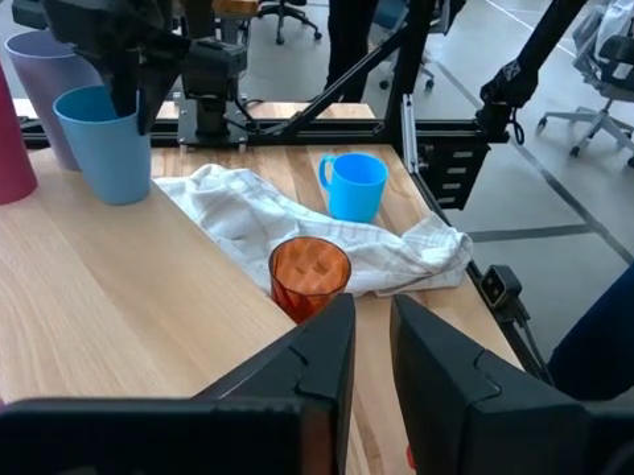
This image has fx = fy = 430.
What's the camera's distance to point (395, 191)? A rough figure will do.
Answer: 77 cm.
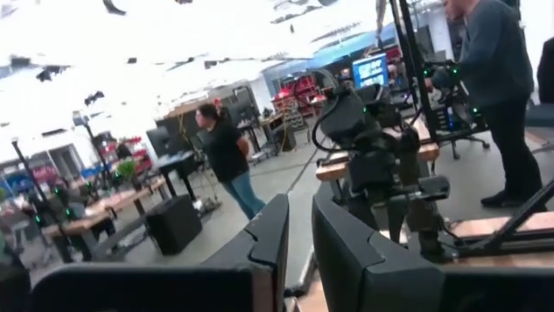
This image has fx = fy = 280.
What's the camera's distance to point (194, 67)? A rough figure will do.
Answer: 561 cm.
